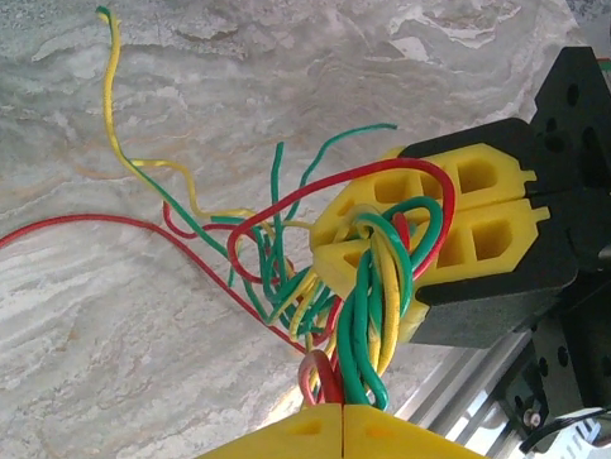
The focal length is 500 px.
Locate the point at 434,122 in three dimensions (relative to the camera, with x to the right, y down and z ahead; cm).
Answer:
(10.2, -8.5, 39.0)

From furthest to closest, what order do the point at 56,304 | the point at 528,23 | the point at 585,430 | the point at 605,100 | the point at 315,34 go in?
1. the point at 528,23
2. the point at 585,430
3. the point at 315,34
4. the point at 56,304
5. the point at 605,100

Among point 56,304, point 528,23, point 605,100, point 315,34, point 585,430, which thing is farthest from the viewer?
point 528,23

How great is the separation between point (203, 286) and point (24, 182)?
0.105 m

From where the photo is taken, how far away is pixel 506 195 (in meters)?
0.129

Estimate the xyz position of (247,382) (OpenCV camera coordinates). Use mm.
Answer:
(-34, 90, 291)

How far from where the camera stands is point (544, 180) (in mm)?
129

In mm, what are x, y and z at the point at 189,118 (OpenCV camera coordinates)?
(-69, -66, 302)

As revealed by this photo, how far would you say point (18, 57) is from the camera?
0.267 metres

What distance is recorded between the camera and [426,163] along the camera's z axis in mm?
133

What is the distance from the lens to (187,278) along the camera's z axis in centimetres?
28.6

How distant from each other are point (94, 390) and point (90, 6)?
0.209m

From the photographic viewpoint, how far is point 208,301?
0.289 metres

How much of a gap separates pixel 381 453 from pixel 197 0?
12.27 inches

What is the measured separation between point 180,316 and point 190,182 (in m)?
0.077

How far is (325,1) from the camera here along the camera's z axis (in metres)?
0.360

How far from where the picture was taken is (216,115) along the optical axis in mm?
310

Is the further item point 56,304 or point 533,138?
point 56,304

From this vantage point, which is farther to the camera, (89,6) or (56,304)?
(89,6)

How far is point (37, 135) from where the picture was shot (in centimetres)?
26.4

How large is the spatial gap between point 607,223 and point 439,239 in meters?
0.043

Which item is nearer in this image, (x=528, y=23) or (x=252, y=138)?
(x=252, y=138)

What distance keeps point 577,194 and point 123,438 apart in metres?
0.243
